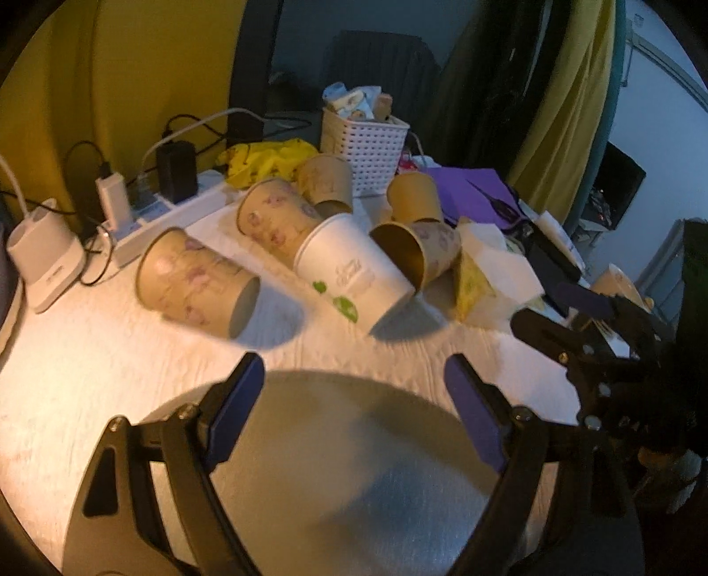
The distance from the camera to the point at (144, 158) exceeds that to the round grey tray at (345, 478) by 2.7 in.
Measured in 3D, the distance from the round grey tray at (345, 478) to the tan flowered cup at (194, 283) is 6.3 in.
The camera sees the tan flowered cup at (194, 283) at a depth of 6.3 in.
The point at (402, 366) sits 8.2 in from the camera.
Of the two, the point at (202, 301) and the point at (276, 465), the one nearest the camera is the point at (276, 465).
